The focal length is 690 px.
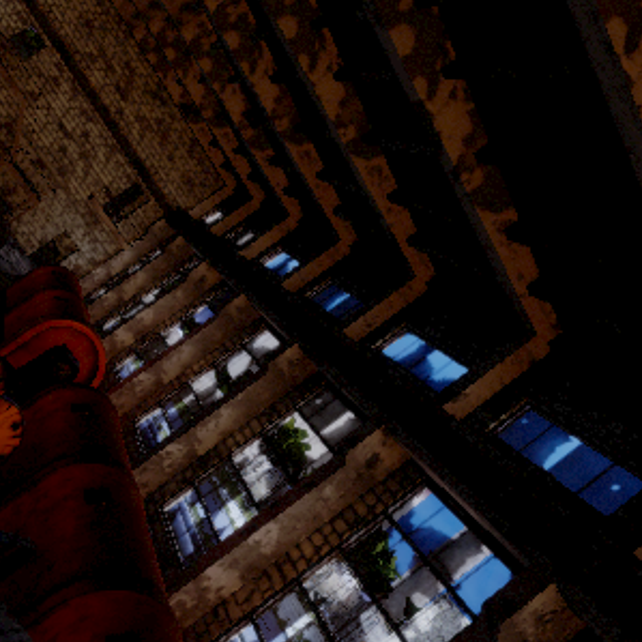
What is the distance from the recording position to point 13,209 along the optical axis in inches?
1189

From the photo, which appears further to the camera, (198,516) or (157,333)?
(198,516)

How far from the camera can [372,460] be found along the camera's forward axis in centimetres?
1430

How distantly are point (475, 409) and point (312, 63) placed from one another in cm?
844

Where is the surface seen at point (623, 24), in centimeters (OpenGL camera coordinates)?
(330, 336, -797)

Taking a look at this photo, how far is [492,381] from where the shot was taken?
14869 mm

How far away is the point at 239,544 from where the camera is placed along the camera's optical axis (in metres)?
13.7

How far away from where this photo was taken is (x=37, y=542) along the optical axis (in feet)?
31.7

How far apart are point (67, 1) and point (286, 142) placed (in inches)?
623

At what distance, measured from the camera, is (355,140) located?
16.8 metres

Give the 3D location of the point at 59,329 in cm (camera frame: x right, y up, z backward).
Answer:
(-694, -19, -1735)

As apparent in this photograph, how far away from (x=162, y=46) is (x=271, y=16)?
43.8 ft

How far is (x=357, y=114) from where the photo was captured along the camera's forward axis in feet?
54.6

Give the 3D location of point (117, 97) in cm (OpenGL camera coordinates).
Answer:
(-982, 1076, -3073)

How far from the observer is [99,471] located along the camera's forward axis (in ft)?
36.5

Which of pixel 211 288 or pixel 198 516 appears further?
pixel 198 516

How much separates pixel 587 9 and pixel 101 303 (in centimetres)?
2475

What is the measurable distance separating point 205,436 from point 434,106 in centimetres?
998

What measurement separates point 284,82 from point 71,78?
15.7 m

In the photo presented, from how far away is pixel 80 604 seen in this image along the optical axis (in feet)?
27.5
